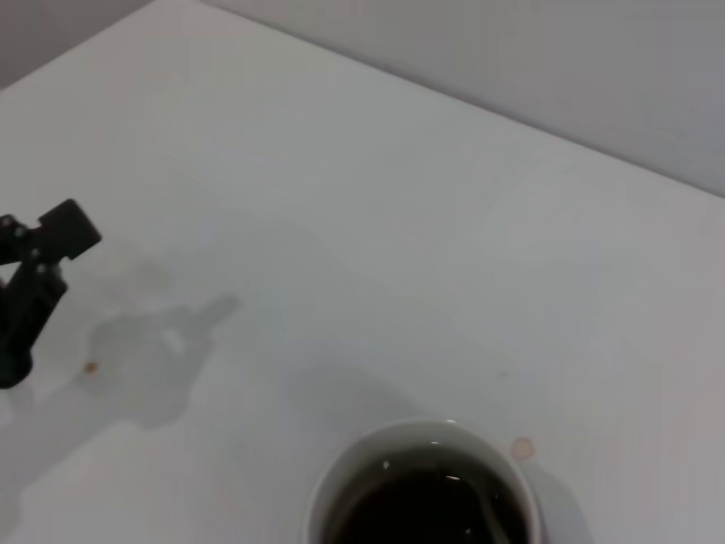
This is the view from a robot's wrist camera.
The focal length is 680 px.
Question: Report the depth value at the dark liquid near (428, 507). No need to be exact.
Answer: Looks like 29 cm.

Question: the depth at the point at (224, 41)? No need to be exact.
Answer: 61 cm or so.

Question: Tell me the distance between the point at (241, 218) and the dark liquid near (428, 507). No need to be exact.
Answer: Somewhere around 24 cm.

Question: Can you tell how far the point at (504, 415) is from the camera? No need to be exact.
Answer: 34 cm or so.

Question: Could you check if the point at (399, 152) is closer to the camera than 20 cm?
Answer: nope

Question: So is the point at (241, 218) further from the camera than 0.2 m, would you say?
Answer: yep

